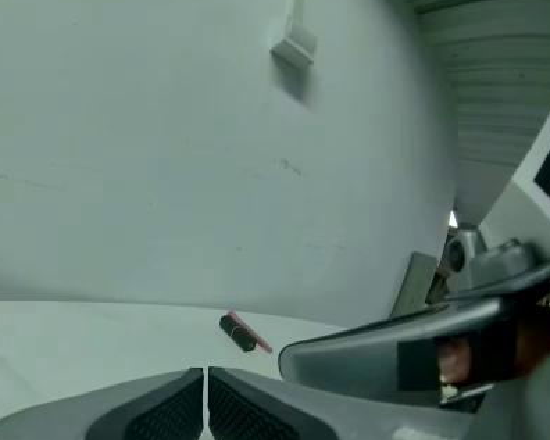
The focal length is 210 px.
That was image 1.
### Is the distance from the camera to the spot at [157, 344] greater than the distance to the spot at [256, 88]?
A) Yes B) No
B

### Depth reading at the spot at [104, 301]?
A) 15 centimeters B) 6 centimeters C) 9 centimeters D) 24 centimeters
D

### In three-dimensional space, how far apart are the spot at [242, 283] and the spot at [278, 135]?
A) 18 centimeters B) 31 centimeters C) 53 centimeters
B

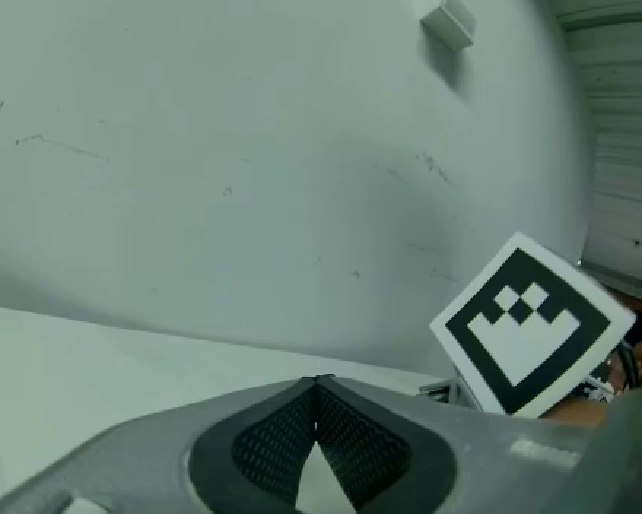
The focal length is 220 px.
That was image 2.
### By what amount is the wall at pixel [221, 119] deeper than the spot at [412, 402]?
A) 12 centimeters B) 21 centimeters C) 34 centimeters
A

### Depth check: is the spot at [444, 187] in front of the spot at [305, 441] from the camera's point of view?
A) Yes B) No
B

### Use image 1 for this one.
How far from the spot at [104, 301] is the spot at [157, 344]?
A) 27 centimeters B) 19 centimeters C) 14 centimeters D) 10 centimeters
C

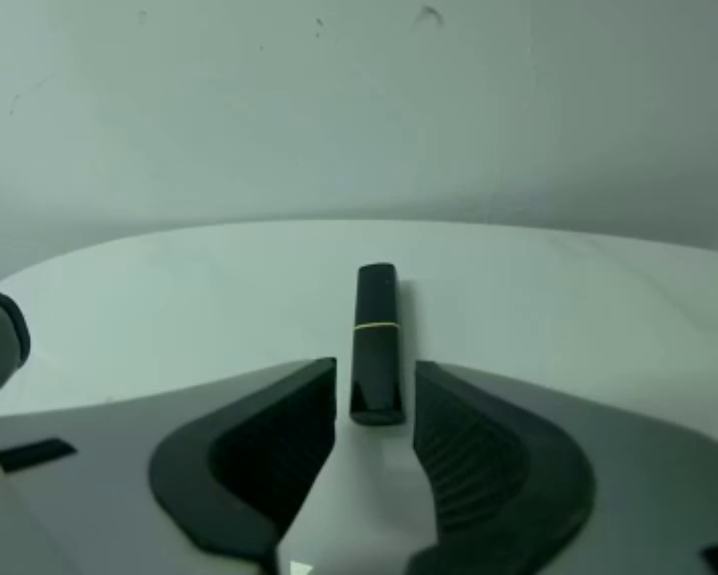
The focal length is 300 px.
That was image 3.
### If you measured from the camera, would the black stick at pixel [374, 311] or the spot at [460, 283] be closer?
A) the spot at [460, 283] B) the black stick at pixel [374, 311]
B

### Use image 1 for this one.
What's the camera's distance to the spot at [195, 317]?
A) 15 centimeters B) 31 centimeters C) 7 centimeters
B

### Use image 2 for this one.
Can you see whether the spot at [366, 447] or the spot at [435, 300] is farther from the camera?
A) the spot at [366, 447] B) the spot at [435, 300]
B

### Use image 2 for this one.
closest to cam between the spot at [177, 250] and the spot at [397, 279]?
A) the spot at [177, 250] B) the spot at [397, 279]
A

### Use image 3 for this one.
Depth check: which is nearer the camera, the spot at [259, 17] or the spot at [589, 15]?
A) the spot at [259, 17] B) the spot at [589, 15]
B

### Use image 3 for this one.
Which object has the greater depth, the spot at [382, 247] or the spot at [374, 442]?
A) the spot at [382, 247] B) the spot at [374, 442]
A

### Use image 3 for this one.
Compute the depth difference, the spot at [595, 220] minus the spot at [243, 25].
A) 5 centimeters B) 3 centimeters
A

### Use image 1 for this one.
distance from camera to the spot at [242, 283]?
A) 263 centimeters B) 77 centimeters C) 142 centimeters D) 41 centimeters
D

